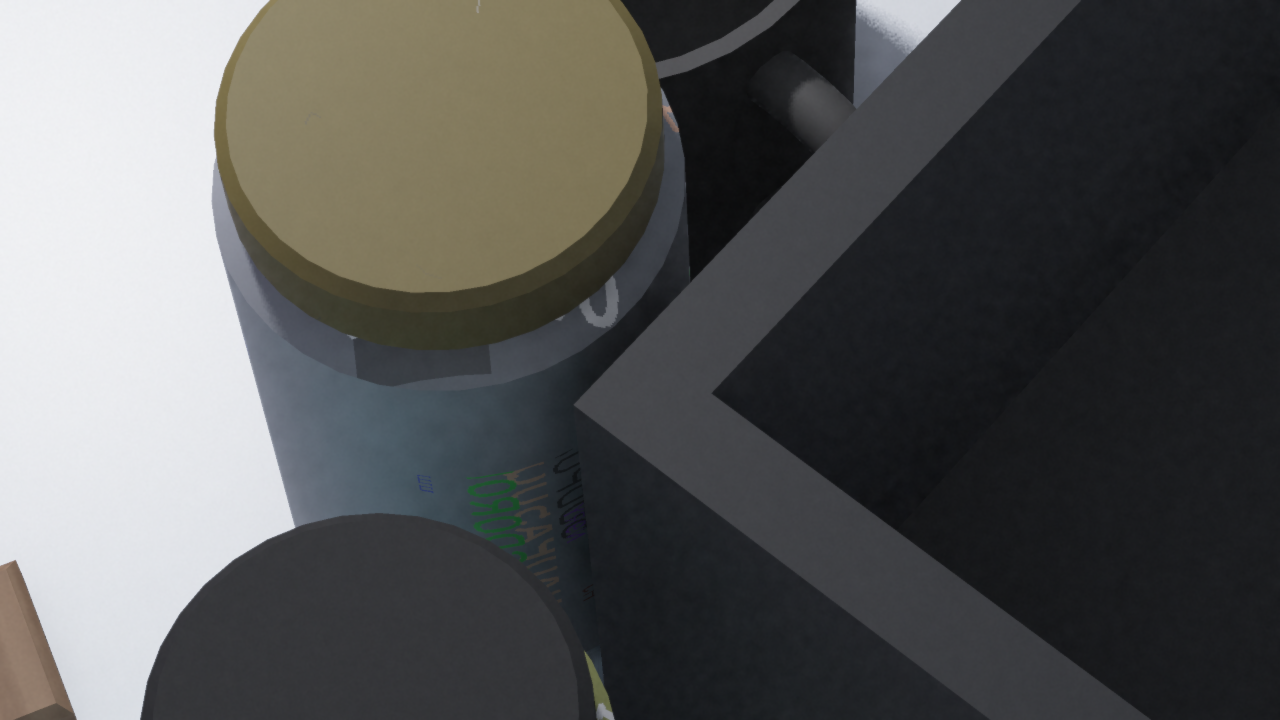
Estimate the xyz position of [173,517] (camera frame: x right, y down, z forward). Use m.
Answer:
(-0.079, 0.027, 0.642)

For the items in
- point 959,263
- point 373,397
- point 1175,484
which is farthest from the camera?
point 1175,484

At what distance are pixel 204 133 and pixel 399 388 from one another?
0.159 m

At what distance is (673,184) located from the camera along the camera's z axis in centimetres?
54.3

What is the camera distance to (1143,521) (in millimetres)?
632

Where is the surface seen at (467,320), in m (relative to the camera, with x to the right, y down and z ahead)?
(-0.024, -0.005, 0.519)

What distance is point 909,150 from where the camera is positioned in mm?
531

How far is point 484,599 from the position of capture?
50.1 centimetres

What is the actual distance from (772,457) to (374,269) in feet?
0.197

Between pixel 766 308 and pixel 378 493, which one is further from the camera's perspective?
pixel 378 493

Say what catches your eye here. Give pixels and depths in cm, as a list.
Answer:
- jar [446,253]: 51.8 cm

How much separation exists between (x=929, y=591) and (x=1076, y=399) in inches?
5.89

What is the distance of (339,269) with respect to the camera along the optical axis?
517mm

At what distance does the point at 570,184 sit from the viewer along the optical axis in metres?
0.522

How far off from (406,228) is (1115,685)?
16.4 cm

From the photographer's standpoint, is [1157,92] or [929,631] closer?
[929,631]

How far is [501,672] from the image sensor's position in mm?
496

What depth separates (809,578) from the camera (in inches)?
19.73
